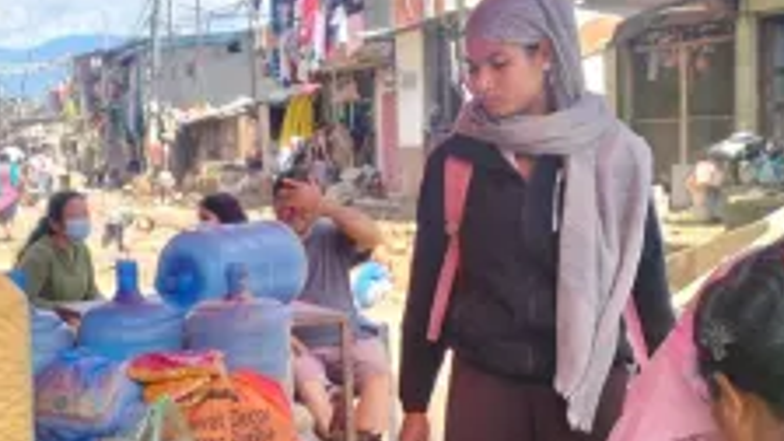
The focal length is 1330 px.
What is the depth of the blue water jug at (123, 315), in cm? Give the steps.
Opposite edges: (77, 325), (184, 325)
Physical size ≈ 29.5 cm
Size in pixels = 184 − 77 = 107 px
Depth = focal length × physical size ÷ size in pixels = 1330 × 29.5 ÷ 107 = 366.7 cm
